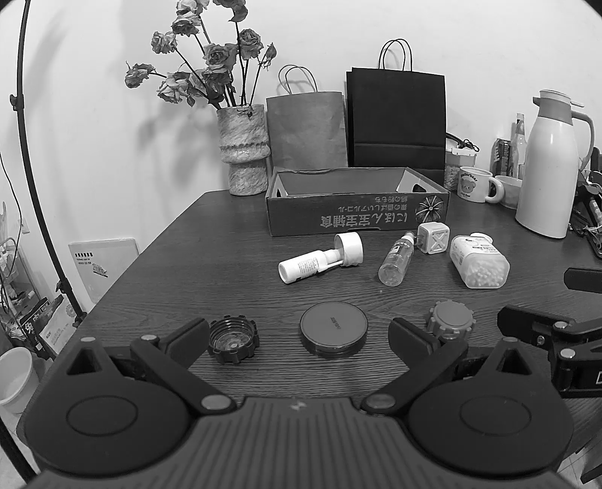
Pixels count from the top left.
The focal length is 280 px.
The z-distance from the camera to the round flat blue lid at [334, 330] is 256 mm.
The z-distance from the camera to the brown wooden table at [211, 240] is 495 mm.
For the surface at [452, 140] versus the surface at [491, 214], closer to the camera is the surface at [491, 214].
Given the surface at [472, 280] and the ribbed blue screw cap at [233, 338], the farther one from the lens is the surface at [472, 280].
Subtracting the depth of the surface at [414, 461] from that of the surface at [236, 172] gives 676 mm.
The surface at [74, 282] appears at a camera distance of 1061 mm.
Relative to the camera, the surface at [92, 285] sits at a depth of 1052 mm.
